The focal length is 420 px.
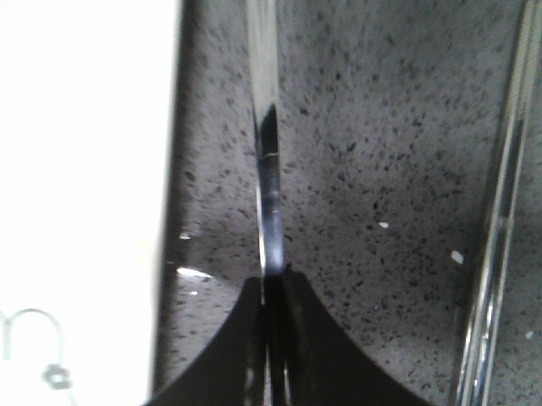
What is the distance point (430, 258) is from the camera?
157 mm

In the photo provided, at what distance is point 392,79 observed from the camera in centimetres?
15.1

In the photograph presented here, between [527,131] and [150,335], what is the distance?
158 millimetres

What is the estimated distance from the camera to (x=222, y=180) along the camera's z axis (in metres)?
0.157

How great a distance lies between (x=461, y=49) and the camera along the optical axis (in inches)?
5.87

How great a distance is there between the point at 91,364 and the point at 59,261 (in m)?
0.042

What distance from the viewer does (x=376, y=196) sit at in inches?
6.13

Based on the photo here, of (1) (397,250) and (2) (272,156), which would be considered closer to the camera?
(2) (272,156)

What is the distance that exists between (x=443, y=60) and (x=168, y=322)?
14.1 centimetres

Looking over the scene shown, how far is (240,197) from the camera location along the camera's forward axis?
15.8 centimetres

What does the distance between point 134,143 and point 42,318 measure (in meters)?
0.078

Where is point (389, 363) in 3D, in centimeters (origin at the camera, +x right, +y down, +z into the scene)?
(4.7, 6.5, 16.2)

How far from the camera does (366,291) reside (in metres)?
0.159

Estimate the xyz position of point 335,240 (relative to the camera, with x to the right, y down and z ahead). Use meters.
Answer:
(0.026, 0.018, 0.158)

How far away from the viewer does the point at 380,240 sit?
0.157m

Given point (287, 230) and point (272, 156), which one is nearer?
point (272, 156)

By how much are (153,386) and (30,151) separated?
102mm

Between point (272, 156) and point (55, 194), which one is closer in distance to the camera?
point (272, 156)

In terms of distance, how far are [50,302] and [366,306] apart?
4.81 inches

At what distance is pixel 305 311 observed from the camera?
0.299 feet

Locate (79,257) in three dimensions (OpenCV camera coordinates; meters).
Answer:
(-0.073, 0.025, 0.161)
